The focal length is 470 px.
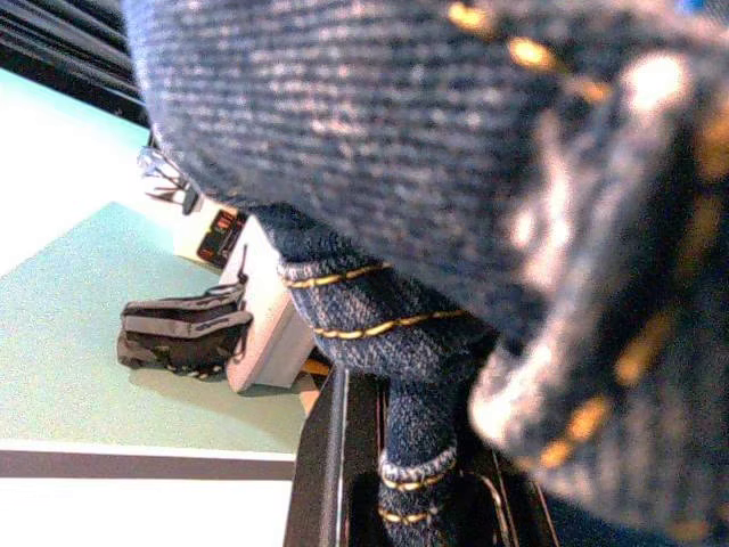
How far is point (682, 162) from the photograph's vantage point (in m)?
0.076

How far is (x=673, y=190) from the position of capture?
0.077 meters

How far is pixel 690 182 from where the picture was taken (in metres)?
0.076

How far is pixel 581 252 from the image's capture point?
0.281ft

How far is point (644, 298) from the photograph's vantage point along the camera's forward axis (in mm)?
85

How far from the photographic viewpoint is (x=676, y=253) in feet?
0.269

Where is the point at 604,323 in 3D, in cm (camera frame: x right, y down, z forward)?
(4.4, 1.0, 8.6)

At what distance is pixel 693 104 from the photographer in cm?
7.4

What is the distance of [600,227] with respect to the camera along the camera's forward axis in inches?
3.26

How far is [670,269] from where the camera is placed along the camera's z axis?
8.3 cm
